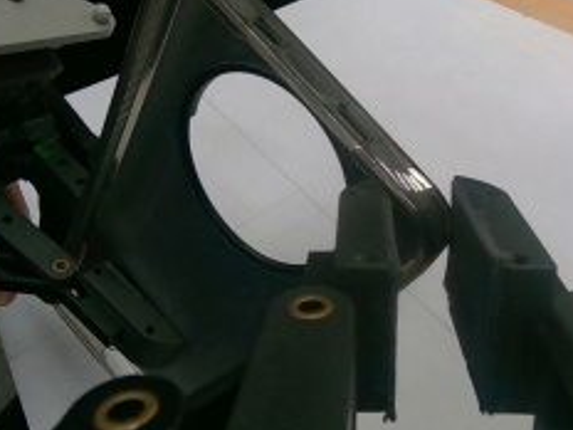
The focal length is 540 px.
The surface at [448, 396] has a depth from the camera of 26 cm.
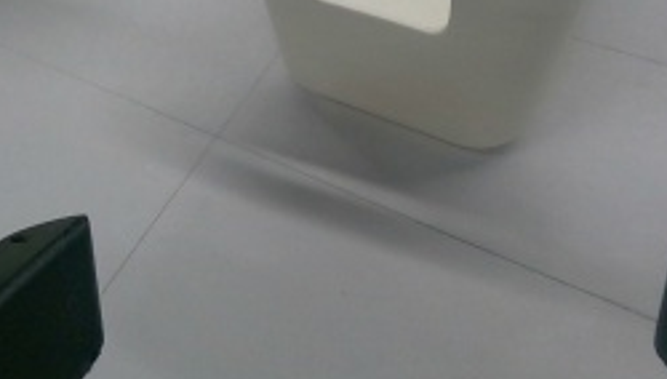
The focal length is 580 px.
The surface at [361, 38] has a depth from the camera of 16 cm.
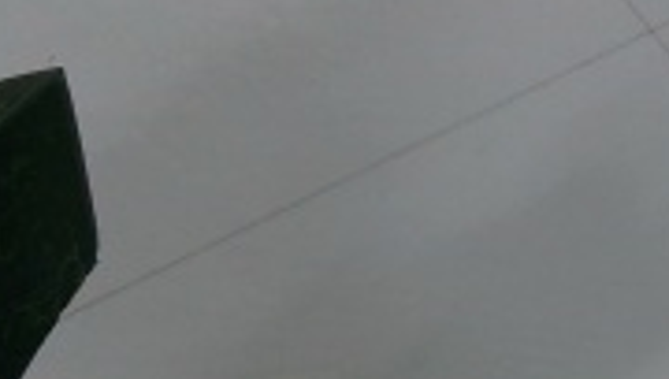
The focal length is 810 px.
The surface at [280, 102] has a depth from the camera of 19 cm.
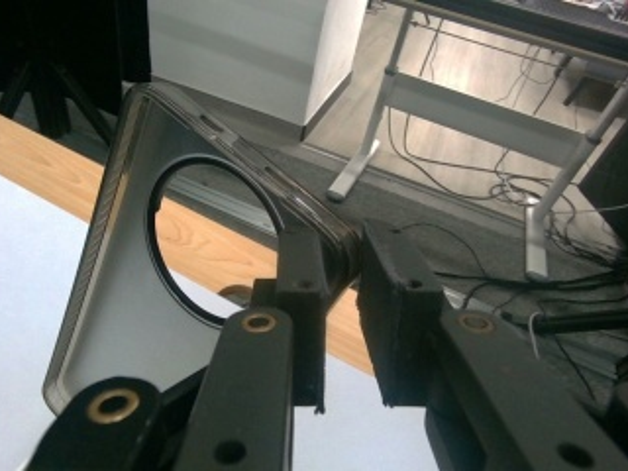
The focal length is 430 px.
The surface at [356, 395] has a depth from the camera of 35 cm.
